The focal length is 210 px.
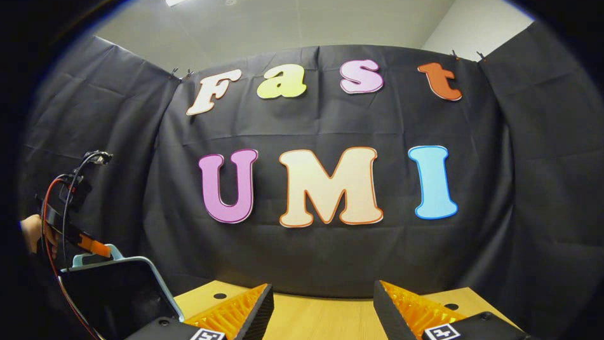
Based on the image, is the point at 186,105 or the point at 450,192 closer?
the point at 450,192

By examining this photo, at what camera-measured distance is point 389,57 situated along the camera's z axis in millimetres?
787

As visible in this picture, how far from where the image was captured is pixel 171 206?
81.1 centimetres

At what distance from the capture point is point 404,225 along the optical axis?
0.603 m

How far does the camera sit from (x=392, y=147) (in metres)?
0.688

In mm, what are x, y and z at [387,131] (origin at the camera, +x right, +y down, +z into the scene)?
(317, -176, 708)

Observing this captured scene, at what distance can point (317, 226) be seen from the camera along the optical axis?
2.182 feet

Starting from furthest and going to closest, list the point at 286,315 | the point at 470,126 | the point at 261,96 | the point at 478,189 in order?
the point at 261,96 → the point at 470,126 → the point at 478,189 → the point at 286,315

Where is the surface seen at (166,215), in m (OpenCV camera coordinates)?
(-0.677, 0.219, 0.804)

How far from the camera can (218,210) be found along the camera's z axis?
0.748 metres

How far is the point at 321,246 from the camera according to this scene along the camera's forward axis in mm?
646

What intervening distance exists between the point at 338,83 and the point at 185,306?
1.183 m

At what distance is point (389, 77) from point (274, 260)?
99.5 centimetres

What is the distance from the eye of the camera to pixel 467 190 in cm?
56.2

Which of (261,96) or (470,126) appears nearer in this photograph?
(470,126)

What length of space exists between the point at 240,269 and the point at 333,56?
1.182 metres

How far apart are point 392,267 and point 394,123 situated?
0.611 m
